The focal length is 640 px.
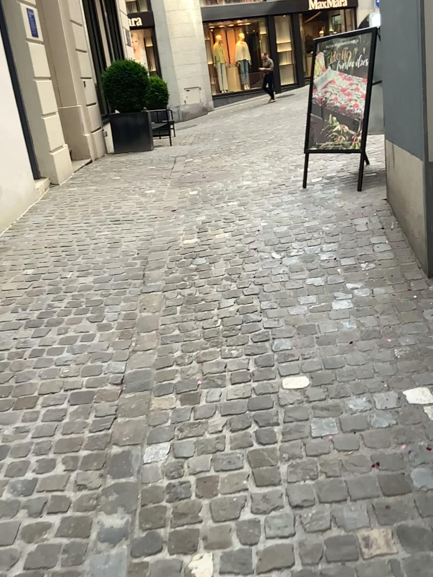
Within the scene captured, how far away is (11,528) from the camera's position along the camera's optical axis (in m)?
2.06

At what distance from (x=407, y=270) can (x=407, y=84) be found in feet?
3.26

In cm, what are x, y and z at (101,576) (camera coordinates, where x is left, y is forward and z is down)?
(32, 186, 81)

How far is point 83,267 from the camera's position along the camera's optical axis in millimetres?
4085

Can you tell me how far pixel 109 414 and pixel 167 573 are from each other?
848 millimetres

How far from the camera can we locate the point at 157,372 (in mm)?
2823

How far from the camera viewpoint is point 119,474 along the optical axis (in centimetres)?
224

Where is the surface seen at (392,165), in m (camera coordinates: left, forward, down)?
(-1.08, 3.85, -0.76)

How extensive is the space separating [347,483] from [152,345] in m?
1.30

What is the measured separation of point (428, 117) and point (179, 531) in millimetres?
2224

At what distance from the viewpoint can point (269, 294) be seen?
3.37 meters

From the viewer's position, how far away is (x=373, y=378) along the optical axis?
99.3 inches

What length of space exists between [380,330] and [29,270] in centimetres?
234

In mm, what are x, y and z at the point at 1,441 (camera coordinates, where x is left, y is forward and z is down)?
(812, 2486, 579)

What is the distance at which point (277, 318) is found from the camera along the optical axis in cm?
311

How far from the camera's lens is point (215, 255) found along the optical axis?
13.1ft

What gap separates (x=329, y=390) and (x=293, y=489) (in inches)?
21.6

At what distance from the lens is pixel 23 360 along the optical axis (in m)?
3.06
